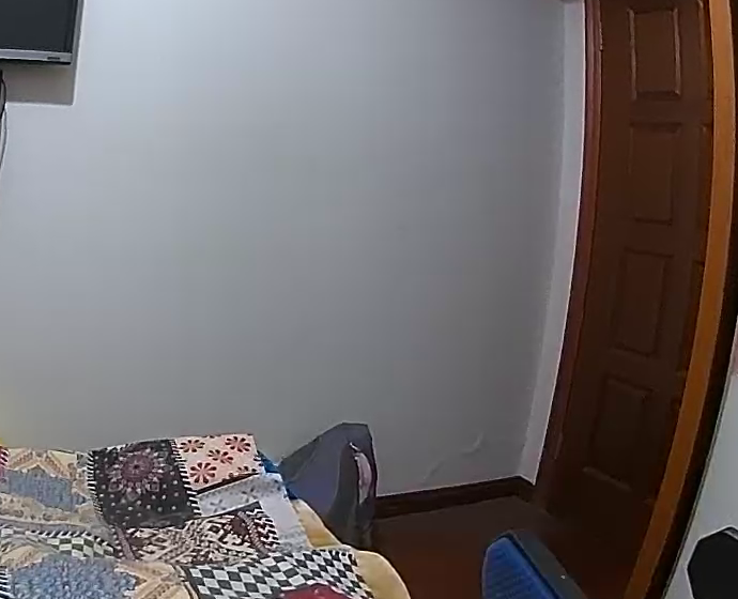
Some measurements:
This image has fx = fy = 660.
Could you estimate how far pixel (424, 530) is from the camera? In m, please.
2.09
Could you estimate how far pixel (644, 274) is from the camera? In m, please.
2.03
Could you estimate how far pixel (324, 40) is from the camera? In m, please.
1.76
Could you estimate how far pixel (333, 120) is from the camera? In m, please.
1.81
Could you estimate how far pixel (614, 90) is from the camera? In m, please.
2.13
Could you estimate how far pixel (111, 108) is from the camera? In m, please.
1.47
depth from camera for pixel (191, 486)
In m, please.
0.91
